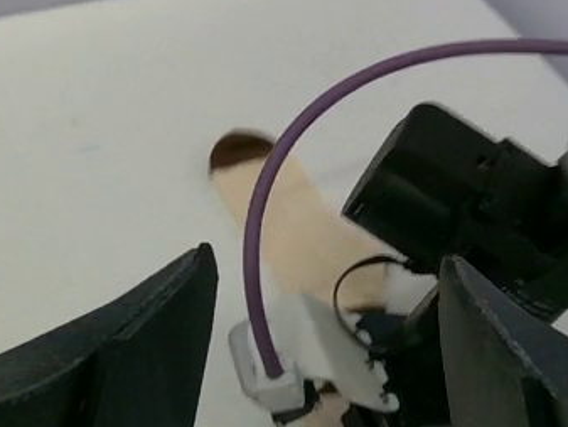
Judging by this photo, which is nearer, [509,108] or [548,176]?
[548,176]

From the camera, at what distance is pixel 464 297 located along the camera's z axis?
0.385 feet

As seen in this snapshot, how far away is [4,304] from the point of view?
1.569 ft

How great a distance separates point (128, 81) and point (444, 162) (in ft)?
1.323

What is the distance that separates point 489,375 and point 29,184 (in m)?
0.499

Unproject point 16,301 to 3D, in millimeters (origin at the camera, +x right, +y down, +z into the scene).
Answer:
(-185, 60, 480)

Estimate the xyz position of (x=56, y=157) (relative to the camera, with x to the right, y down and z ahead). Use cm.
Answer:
(-18.4, -4.6, 55.5)

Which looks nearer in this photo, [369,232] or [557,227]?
[557,227]

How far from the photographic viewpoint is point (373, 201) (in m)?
0.300

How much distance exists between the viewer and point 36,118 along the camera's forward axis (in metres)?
0.575

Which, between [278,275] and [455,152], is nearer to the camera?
[455,152]

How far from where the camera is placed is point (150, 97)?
2.006 ft

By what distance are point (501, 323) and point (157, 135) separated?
0.515 meters

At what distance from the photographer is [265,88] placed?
644 millimetres

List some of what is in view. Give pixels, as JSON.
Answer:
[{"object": "sock", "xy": [275, 205]}]

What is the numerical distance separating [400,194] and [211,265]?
163mm

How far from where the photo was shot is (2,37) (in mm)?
620

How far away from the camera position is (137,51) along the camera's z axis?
0.641 meters
